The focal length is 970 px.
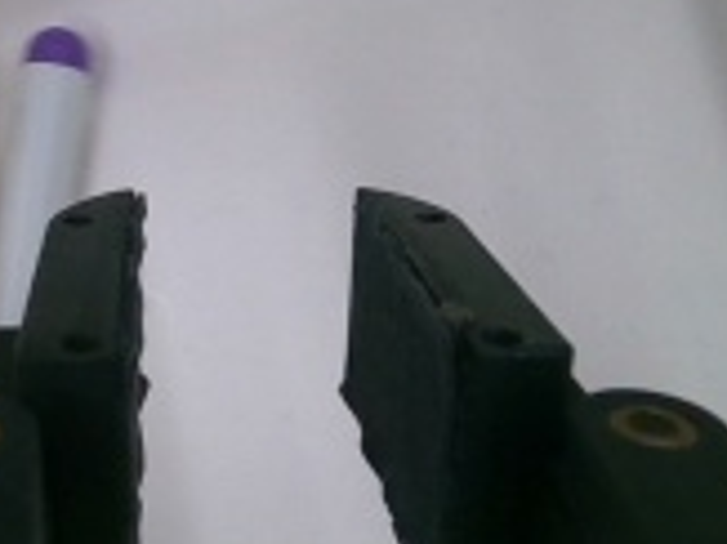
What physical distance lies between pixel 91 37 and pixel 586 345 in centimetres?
12.2

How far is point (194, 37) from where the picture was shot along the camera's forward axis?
0.208m

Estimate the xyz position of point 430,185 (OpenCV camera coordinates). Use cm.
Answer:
(1.3, -1.8, 20.6)

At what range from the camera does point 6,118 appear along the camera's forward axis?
20.8 cm

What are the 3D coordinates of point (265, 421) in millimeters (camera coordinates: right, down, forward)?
(-21, 31, 202)

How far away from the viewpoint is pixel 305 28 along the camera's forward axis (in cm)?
20.7

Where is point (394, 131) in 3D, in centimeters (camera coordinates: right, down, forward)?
(0.6, -2.9, 20.7)

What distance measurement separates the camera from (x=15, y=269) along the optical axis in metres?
0.201

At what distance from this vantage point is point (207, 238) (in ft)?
0.674

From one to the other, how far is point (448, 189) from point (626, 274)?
3.7 cm

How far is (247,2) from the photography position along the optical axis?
20.7cm

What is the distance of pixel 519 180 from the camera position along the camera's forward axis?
20.5cm

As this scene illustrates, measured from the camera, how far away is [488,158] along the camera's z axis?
206 millimetres

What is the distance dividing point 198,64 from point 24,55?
40 millimetres

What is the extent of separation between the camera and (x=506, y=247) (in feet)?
0.667

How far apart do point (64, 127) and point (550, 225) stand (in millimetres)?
105

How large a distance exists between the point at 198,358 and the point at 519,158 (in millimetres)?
77

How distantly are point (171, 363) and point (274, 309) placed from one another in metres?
0.025
